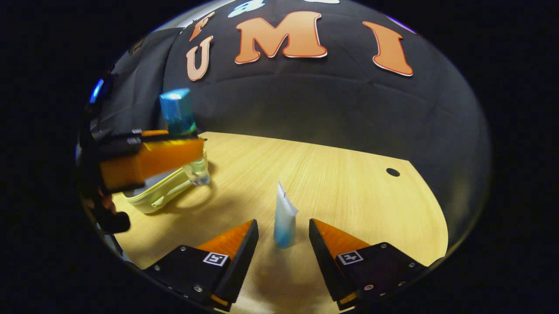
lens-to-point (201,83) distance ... 53.5 centimetres
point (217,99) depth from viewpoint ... 58.6 centimetres
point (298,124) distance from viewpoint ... 55.5 centimetres
